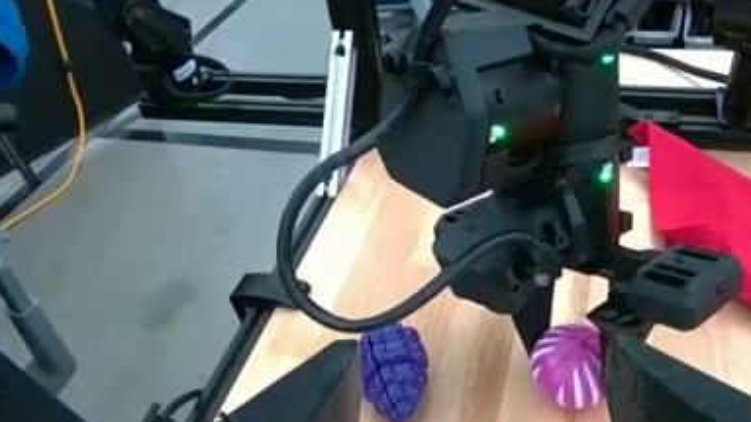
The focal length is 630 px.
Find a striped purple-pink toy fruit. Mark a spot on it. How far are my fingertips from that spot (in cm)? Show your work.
Where the fingertips would meet: pixel (481, 364), depth ~ 10.9 cm
Striped purple-pink toy fruit: pixel (567, 377), depth ~ 38.0 cm
Ahead = object depth - fingertip depth = 38.0 - 10.9 = 27.1 cm
Right of the fingertips ~ 7.8 cm
Down from the fingertips ~ 5.4 cm
Straight-line distance = sqrt(ahead**2 + right**2 + down**2) = sqrt(27.1**2 + 7.8**2 + 5.4**2) = 28.7 cm
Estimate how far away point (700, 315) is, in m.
0.289
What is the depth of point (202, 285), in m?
1.703
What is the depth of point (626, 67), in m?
0.665
